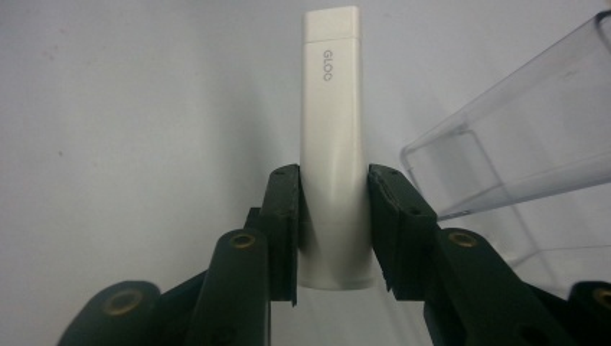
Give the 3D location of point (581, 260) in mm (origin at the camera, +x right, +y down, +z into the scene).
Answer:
(163, 52, 183)

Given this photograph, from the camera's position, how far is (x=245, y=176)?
5.99 inches

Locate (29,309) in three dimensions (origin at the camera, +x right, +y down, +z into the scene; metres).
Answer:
(-0.105, 0.052, 0.119)

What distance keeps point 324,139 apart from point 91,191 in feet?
0.358

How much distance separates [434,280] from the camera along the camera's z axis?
0.069 metres

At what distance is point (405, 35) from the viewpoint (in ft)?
0.668

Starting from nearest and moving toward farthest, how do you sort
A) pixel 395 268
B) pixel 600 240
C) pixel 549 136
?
1. pixel 395 268
2. pixel 549 136
3. pixel 600 240

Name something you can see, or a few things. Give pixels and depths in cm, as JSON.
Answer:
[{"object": "box", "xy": [519, 144], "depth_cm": 10.9}, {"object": "white flat stick", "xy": [332, 136], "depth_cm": 9.1}]

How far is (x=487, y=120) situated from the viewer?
0.118 meters

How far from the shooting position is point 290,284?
0.244 feet

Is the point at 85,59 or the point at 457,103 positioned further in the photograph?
the point at 457,103

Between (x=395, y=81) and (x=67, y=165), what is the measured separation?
176 millimetres

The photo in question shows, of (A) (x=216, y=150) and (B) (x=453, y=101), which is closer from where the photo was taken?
(A) (x=216, y=150)

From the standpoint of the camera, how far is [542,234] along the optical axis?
18.3cm

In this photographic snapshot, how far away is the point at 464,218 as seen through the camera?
0.173m

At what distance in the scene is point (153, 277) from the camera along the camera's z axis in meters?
0.131

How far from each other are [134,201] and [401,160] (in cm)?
13.5

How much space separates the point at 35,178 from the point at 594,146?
7.93 inches
